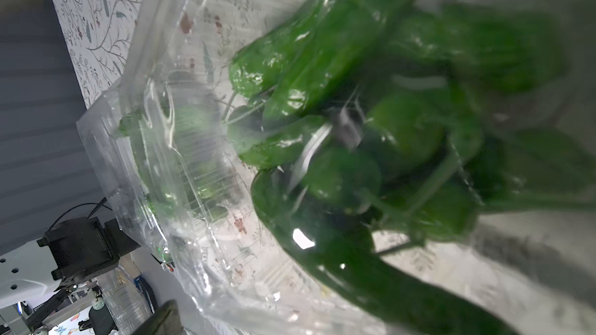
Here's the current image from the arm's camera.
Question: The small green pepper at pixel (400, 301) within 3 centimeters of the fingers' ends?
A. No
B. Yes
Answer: A.

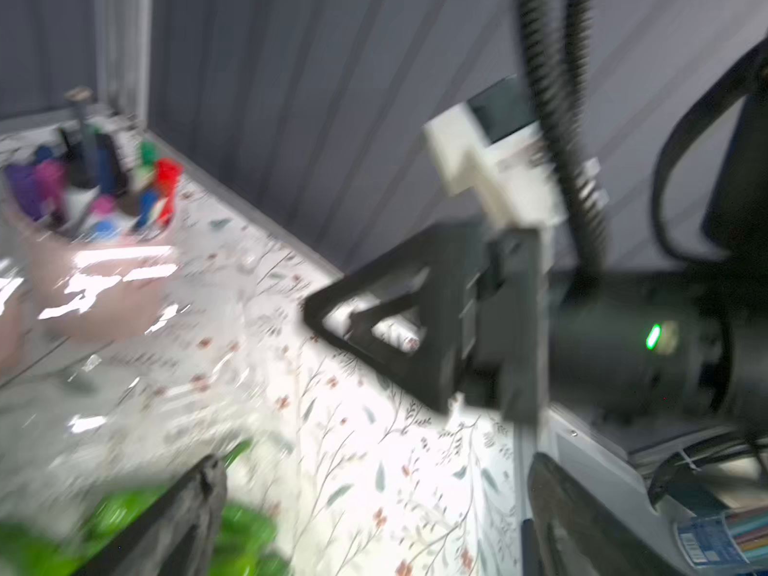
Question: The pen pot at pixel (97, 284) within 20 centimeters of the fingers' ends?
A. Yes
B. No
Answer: B.

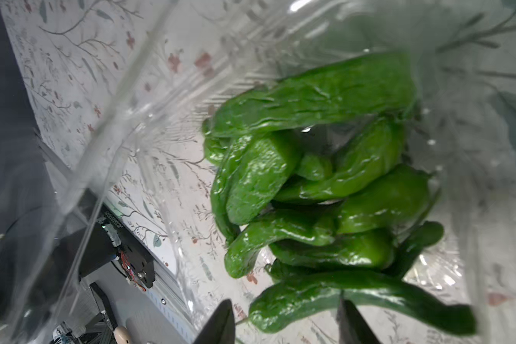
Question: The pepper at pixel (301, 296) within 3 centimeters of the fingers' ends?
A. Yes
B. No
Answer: A.

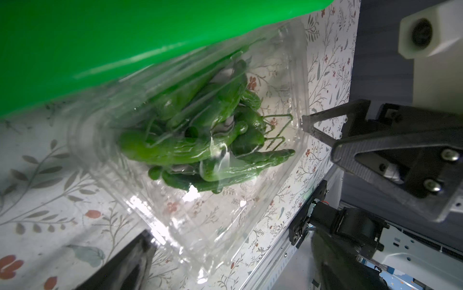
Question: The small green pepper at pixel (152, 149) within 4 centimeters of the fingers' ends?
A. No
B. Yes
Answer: A.

